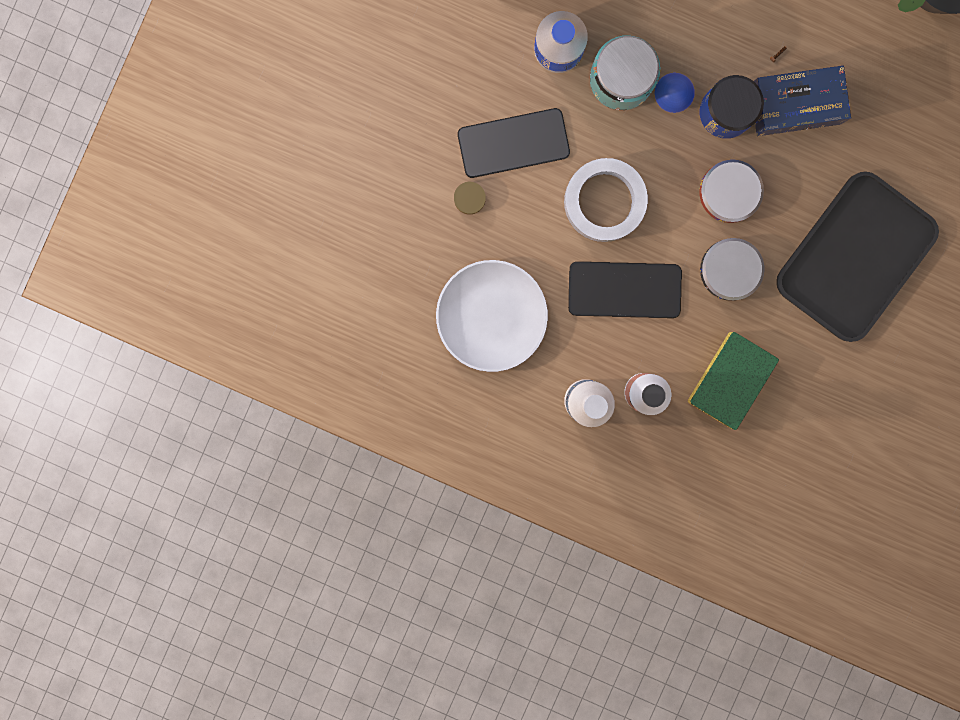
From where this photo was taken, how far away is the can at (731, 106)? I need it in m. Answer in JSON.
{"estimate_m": 2.58}
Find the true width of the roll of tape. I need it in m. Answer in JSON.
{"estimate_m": 0.11}
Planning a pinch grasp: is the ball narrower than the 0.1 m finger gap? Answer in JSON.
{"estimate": true}
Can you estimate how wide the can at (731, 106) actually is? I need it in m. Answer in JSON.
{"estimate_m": 0.09}
